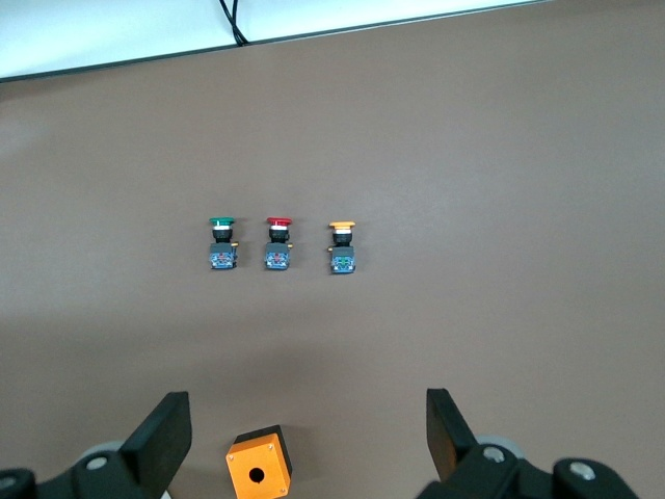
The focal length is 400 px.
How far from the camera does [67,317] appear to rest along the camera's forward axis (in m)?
0.638

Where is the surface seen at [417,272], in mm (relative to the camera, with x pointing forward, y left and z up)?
(629, -128, -34)

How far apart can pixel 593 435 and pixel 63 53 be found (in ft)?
3.375

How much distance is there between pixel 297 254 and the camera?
24.91 inches

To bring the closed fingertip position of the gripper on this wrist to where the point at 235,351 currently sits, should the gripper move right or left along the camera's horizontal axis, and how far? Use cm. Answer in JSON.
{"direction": "left", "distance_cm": 14.7}

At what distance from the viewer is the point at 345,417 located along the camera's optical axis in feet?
2.075

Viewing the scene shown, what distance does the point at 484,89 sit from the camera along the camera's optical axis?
24.62 inches

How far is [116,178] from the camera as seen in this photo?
2.088 ft

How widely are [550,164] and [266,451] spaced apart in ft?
1.993

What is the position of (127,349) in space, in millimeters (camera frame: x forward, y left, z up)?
(637, 331, -157)

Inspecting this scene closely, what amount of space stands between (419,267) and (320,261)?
15.5 centimetres

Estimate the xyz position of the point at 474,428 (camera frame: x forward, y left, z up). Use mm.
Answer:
(629, -219, -280)

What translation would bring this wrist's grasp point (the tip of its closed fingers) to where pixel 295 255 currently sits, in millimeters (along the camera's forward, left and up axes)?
(469, 51, 53)

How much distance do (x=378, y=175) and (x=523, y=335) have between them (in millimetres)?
338

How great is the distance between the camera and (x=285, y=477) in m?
0.578

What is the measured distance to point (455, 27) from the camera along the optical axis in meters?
0.626

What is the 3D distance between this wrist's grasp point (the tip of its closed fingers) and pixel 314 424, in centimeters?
51.6

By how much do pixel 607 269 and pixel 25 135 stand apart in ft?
3.107

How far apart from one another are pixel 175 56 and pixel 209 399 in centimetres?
54.8

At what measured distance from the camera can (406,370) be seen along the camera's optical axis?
0.630 m

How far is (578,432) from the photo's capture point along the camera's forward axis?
0.625 m

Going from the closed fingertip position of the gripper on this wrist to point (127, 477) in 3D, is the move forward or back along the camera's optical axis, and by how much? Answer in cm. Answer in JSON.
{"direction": "back", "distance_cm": 6.6}
